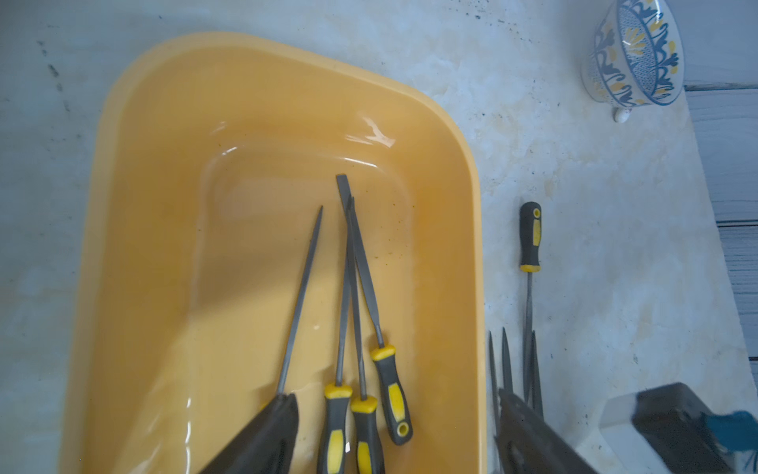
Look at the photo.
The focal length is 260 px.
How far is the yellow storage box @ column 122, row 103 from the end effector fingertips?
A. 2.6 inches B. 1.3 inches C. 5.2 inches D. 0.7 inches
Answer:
C.
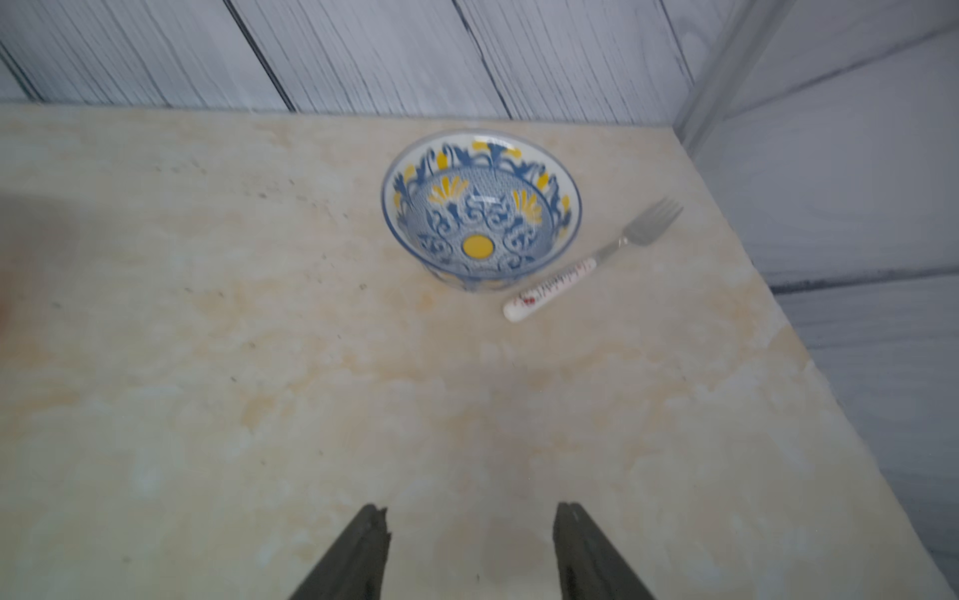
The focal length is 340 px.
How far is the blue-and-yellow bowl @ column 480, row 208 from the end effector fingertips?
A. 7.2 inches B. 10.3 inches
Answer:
A.
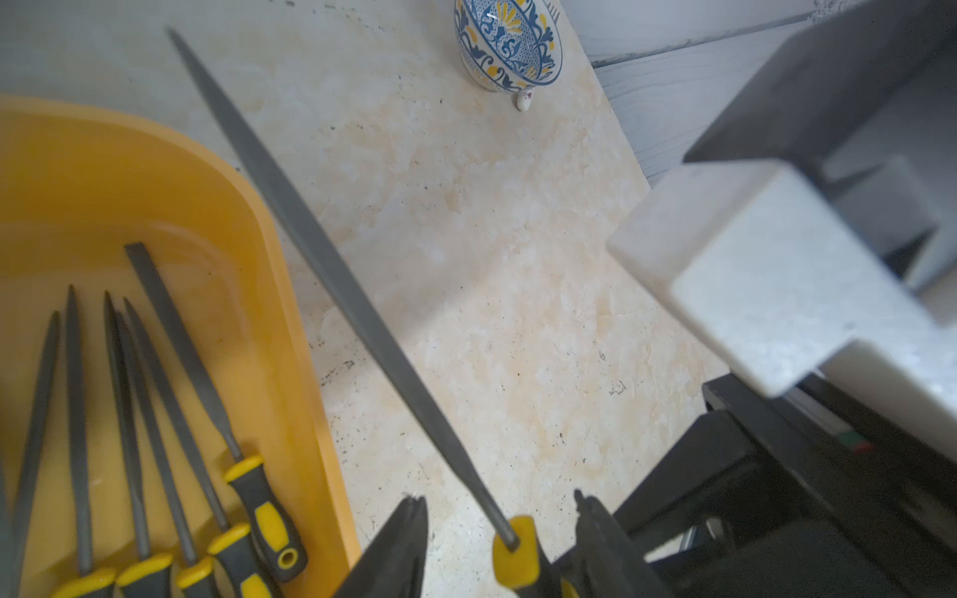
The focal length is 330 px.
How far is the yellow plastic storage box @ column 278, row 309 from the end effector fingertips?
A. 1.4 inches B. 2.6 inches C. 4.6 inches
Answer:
C.
